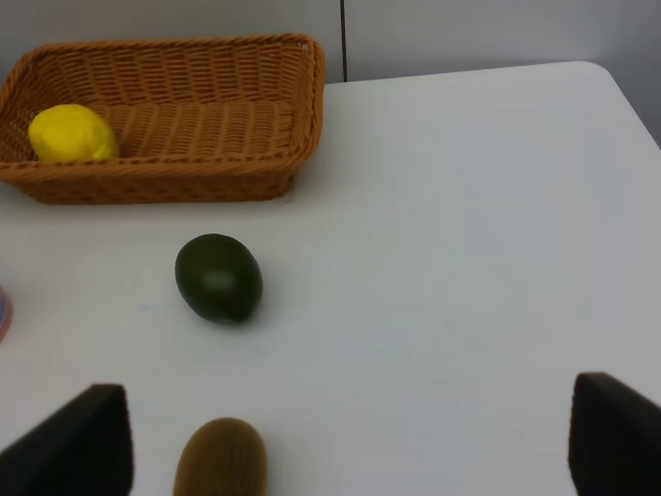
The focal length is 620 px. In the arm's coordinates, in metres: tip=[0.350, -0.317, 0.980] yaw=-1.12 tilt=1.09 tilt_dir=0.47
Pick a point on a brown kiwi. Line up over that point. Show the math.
Brown kiwi: pixel (219, 459)
Where the gripper would land: below the image
Error right in the image ≈ -0.074 m
Error up in the image ≈ 0.083 m
Image right, in the arm's axes = (cos(yaw), sin(yaw)) = (cos(-1.12), sin(-1.12)) = (0.436, -0.900)
Image up, in the arm's axes = (-sin(yaw), cos(yaw)) = (0.900, 0.436)
Move = error right · image right + error up · image up = -0.074 · (0.436, -0.900) + 0.083 · (0.900, 0.436) = (0.042, 0.103) m
Goal = tip + move = (0.350, -0.317) + (0.042, 0.103) = (0.392, -0.214) m
Length of the move = √(0.042² + 0.103²) = 0.111 m
Lined up before moving (within 0.02 m)? 0.111 ≥ 0.02, so no
